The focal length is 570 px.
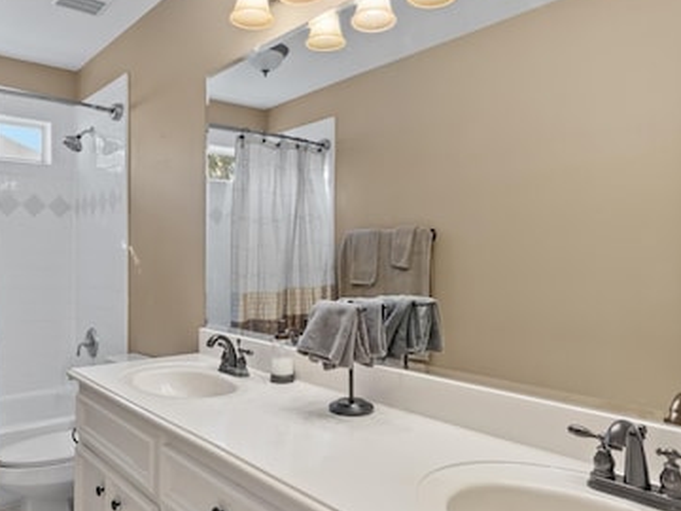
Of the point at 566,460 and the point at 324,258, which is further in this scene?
the point at 324,258

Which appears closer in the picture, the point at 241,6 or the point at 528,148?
the point at 528,148

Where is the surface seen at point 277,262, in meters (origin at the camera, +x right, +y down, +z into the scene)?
(-0.23, 0.02, 1.96)

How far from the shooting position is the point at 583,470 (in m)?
1.13

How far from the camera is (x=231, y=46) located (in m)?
2.12

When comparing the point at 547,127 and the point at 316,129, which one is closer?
the point at 547,127

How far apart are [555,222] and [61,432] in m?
2.46

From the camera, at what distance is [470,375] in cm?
141

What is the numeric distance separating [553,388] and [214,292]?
1339mm

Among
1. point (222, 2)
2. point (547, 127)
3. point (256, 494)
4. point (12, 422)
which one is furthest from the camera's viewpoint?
point (12, 422)

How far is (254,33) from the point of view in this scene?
6.68ft

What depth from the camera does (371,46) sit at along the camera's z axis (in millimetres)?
1650

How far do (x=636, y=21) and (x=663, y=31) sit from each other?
0.05 m

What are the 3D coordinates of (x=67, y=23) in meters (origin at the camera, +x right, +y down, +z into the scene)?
(-1.38, -1.17, 2.72)

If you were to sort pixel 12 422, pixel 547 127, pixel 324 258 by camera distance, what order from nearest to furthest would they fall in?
pixel 547 127
pixel 324 258
pixel 12 422

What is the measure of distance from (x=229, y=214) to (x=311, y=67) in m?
0.64

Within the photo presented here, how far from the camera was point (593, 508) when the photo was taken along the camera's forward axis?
1.01m

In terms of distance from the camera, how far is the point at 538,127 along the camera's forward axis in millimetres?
1288

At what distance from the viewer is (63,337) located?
130 inches

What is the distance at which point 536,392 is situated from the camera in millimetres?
1290

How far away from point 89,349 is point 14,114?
4.85ft

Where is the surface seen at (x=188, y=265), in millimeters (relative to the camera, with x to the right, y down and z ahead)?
(-648, 44, 2330)

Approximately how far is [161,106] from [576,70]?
1.87m
